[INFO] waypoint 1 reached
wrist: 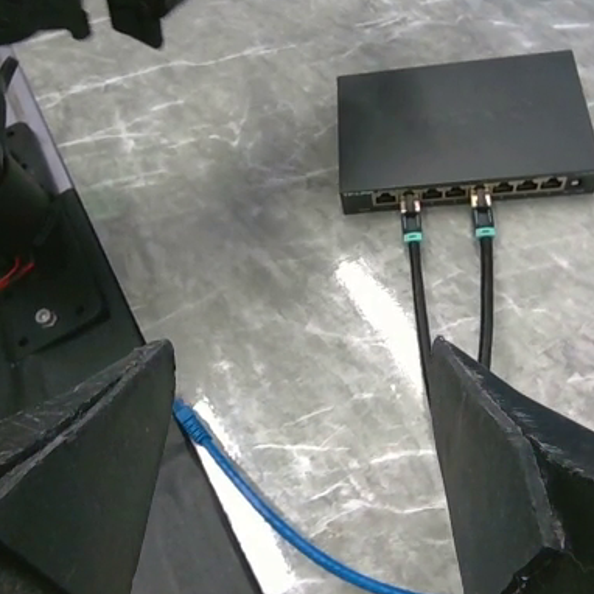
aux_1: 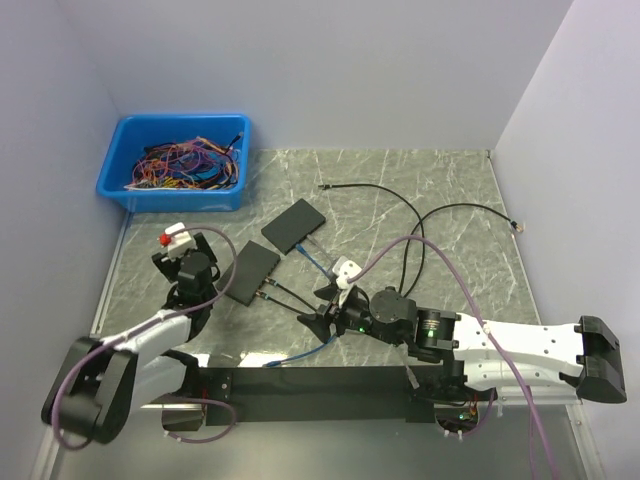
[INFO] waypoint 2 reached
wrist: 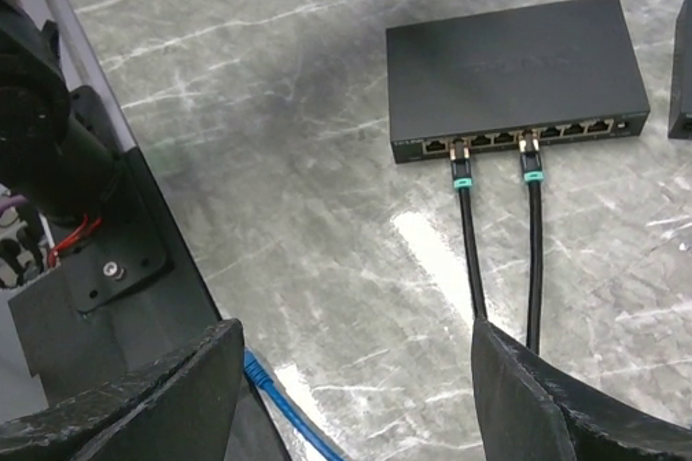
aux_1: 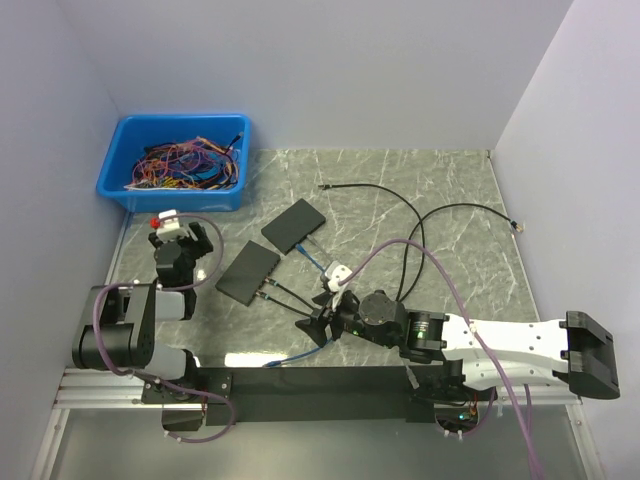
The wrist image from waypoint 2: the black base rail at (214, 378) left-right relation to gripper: Left.
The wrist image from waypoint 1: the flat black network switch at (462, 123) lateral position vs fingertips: Right 9 cm.
